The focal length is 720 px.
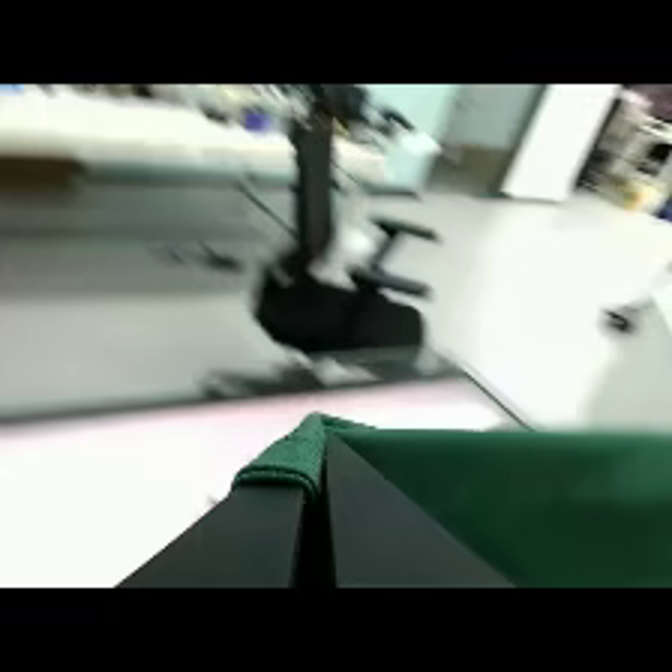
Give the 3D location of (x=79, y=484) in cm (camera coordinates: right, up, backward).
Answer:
(-32.3, -18.9, -99.4)

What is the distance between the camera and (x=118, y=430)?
110.7 centimetres

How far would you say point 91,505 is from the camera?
964 mm

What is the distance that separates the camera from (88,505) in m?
0.962

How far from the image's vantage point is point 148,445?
109.5cm

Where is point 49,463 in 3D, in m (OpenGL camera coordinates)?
(-0.372, -0.164, -1.015)

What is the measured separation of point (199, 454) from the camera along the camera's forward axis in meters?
1.104

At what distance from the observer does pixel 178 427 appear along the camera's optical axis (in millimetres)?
1148

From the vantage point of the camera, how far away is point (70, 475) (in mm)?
1005

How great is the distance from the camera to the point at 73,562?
2.882 feet

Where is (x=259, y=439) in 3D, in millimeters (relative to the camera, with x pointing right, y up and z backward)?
(-88, -150, -1173)

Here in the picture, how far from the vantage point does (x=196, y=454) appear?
110.2 cm
